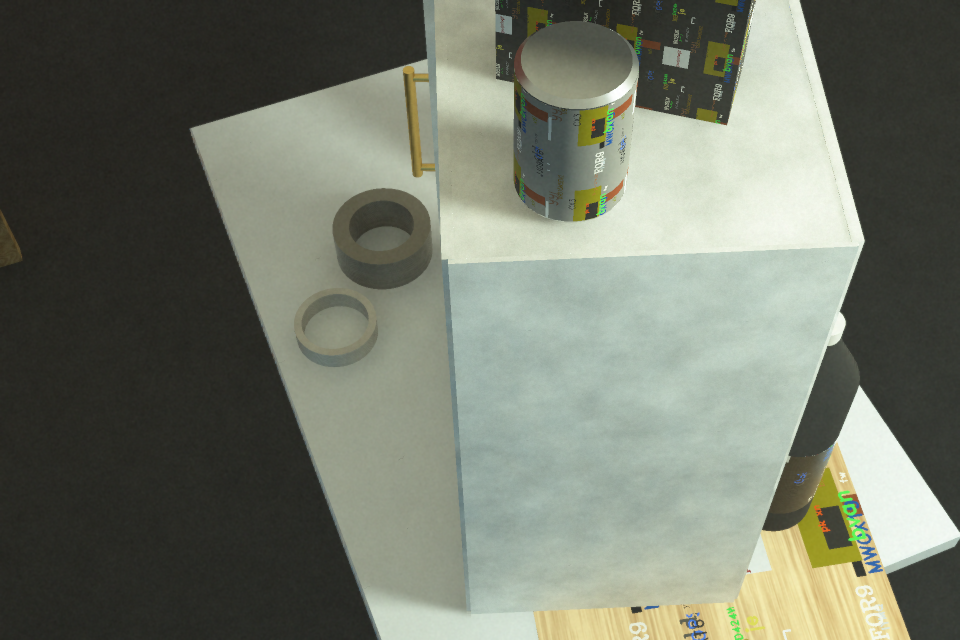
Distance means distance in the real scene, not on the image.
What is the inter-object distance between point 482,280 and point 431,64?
30.9 cm

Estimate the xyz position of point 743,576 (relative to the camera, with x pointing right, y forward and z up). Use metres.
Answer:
(0.252, 1.234, -0.246)

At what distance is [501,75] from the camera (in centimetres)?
90.2

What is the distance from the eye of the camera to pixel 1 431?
2179 mm

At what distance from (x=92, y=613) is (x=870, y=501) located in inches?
48.15

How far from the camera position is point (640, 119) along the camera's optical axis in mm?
882

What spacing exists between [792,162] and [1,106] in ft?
7.054

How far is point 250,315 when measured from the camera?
2.308 m

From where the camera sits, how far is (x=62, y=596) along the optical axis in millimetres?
2004

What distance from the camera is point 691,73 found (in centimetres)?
84.8

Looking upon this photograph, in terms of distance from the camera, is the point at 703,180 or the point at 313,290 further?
the point at 313,290

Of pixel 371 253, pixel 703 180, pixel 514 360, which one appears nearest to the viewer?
pixel 703 180

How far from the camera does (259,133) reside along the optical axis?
1.657 m

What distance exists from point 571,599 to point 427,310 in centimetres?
39.7

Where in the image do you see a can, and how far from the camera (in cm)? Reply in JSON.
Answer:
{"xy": [573, 119], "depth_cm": 74.9}

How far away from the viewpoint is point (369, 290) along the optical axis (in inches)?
59.37

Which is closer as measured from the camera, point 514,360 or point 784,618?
point 514,360

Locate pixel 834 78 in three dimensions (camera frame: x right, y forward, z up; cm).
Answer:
(72.1, 262.2, 49.1)
